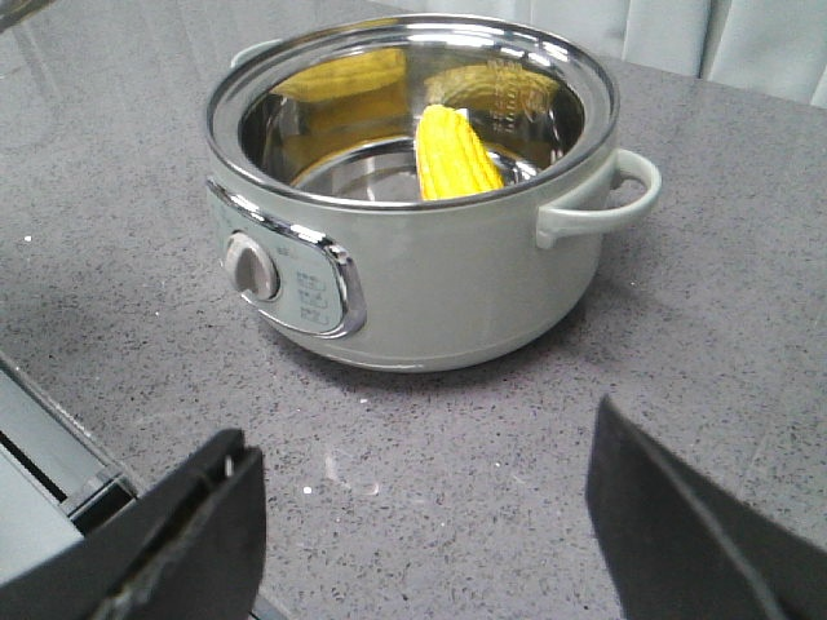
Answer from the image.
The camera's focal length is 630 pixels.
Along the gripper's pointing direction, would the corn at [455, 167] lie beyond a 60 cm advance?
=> nope
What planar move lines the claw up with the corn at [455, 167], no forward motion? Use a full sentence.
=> The horizontal and vertical correction to target the corn at [455, 167] is 2.3 cm to the right and 0.8 cm up.
